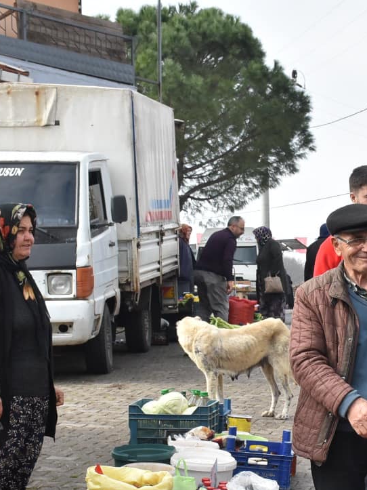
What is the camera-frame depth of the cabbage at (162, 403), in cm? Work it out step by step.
Opposite edges: (141, 407), (189, 407)
Physical span across the line of sight ~ 38.9 cm
Span in the image = 189 - 141 = 48 px
Focal length ~ 1090 px
Distance from the camera = focal length * physical span / span in the image = 1090 * 38.9 / 48 = 883.4 cm
